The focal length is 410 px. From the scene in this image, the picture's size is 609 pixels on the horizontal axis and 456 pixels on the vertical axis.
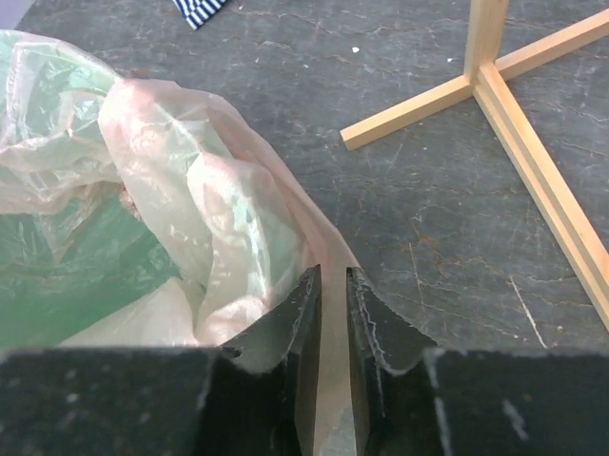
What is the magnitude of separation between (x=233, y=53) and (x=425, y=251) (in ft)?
1.022

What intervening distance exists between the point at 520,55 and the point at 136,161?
0.345m

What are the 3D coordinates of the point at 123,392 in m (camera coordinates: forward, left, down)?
(0.033, 0.014, 0.013)

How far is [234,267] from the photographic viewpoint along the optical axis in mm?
147

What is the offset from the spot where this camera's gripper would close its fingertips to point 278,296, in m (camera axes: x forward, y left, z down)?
(-0.013, 0.019, 0.005)

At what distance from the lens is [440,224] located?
36.2 cm

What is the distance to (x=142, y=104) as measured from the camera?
16.0 cm

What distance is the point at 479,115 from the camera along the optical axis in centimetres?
37.4

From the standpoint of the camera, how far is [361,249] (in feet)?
1.241

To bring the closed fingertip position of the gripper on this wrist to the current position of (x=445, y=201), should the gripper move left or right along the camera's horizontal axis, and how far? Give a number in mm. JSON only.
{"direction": "right", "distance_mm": 118}

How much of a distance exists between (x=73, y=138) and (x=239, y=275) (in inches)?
4.50

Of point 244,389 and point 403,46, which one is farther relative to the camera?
point 403,46

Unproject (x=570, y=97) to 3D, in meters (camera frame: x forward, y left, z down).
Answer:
(0.353, -0.242, -0.119)

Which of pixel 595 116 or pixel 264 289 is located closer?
pixel 264 289

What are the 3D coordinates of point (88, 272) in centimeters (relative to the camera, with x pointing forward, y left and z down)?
(26.8, 13.4, 2.8)

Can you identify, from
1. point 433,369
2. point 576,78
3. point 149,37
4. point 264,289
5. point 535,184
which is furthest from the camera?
point 149,37

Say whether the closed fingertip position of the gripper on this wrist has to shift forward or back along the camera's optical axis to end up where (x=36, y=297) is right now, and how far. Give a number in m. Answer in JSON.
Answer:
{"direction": "forward", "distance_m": 0.113}

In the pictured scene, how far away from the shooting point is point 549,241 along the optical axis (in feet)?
1.087

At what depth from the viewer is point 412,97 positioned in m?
0.374

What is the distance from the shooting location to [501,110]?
0.331m

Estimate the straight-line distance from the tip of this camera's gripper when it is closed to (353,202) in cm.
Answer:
24.8

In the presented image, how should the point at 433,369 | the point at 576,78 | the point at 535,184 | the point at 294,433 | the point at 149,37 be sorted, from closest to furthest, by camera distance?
the point at 433,369 → the point at 294,433 → the point at 535,184 → the point at 576,78 → the point at 149,37

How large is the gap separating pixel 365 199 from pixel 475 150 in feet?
0.362

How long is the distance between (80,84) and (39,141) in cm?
3.3

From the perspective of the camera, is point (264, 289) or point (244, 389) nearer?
point (244, 389)

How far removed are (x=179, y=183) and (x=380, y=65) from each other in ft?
1.058

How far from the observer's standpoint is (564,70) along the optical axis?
1.180 feet
